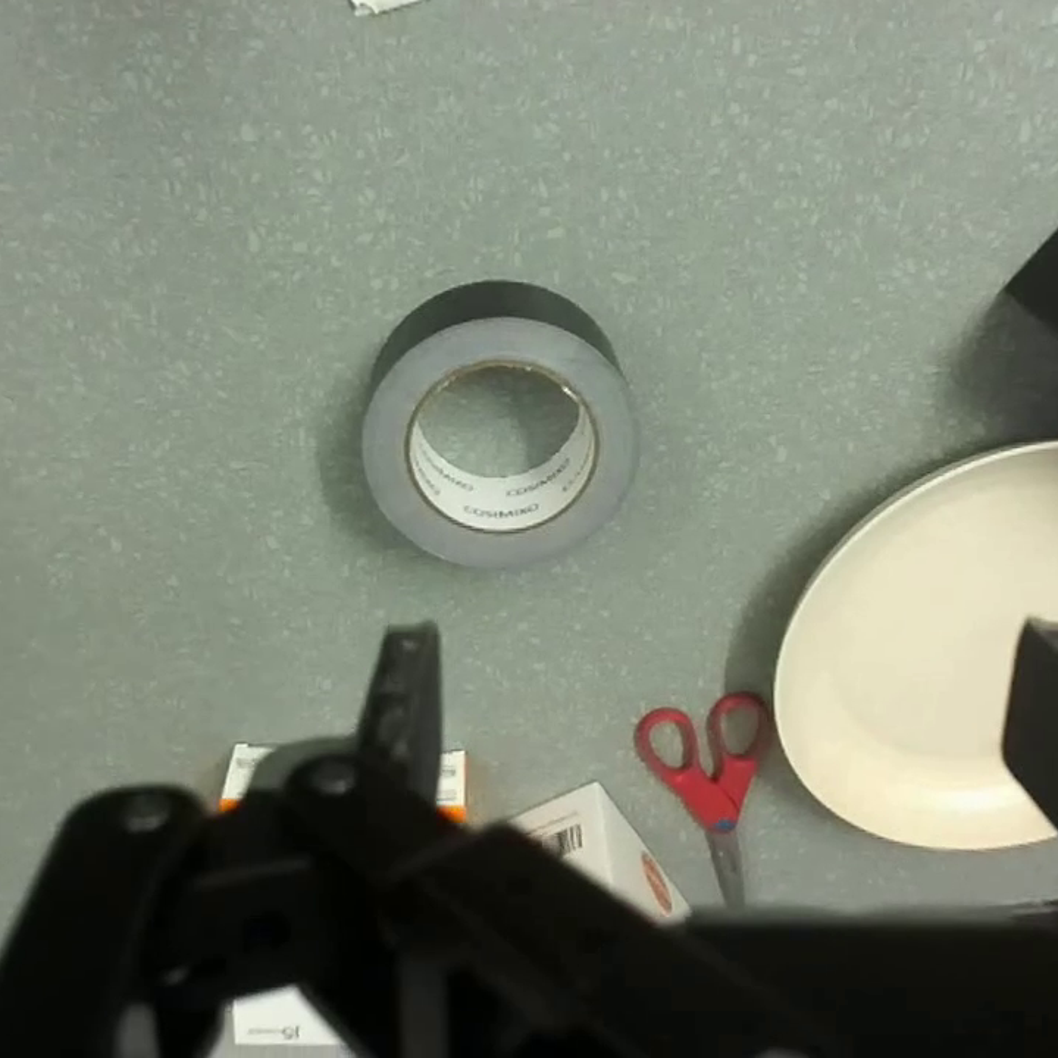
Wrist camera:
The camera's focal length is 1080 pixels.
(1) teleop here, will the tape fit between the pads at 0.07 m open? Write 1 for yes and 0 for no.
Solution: 0
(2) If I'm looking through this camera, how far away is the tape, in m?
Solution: 0.487 m
